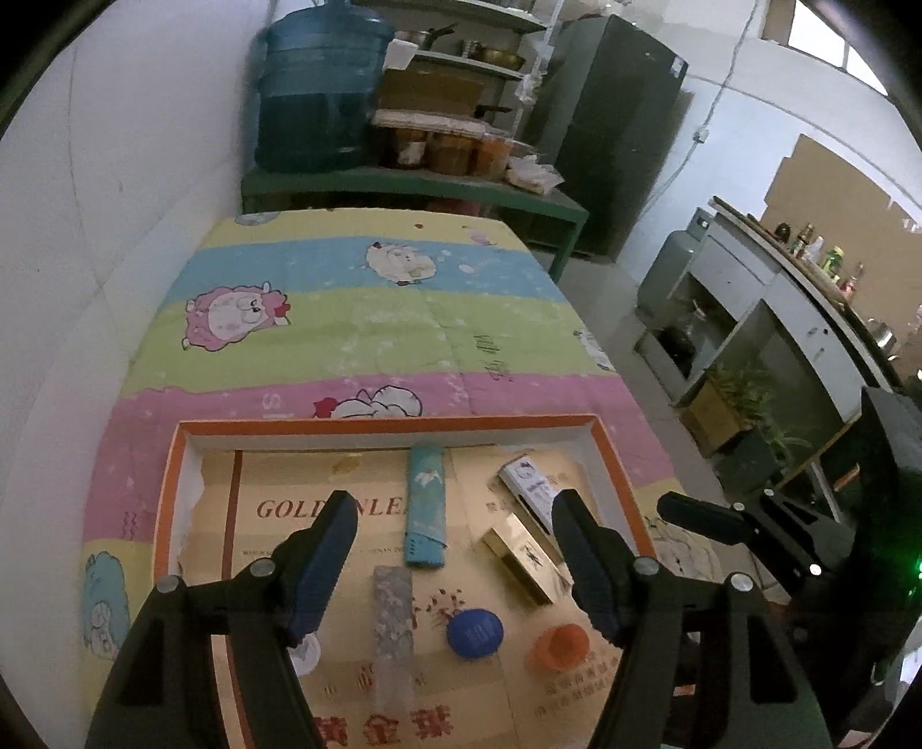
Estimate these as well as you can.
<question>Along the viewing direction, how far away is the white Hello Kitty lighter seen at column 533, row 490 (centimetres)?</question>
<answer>Around 22.7 centimetres</answer>
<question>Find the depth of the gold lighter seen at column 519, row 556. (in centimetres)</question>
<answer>Around 18.8 centimetres</answer>
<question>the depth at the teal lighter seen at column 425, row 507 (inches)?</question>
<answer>Around 8.0 inches</answer>
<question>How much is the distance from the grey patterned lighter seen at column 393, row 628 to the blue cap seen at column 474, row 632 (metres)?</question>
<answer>Around 0.043 metres</answer>
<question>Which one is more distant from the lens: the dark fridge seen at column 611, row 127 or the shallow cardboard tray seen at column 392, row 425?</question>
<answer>The dark fridge</answer>
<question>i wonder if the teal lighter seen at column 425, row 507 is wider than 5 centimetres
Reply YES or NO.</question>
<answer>NO</answer>
